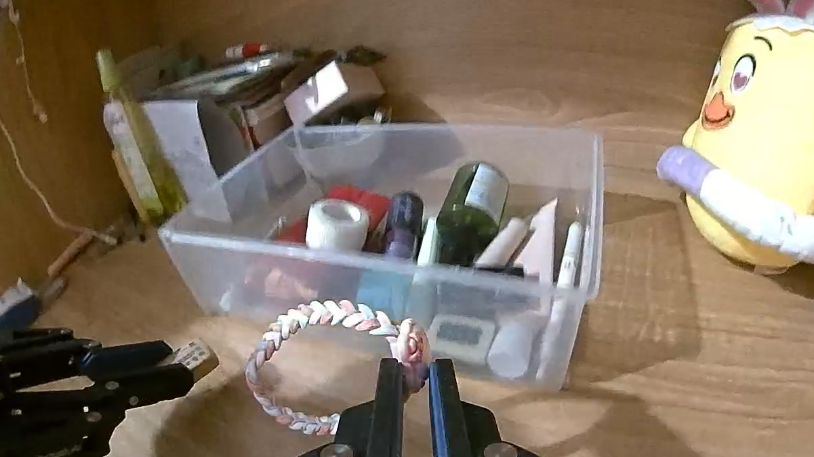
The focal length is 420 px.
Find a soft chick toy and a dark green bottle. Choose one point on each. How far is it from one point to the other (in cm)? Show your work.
Soft chick toy: pixel (754, 145), depth ≈ 17.3 cm
Dark green bottle: pixel (468, 222), depth ≈ 26.4 cm
Offset in the image plane ≈ 16.7 cm
Depth offset = 26.4 - 17.3 = 9.1 cm
Straight-line distance = √(offset in the image plane² + depth offset²) = √(16.7² + 9.1²) = 19.0 cm
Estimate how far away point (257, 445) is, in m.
0.200
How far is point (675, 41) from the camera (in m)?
0.263
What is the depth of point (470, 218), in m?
0.263
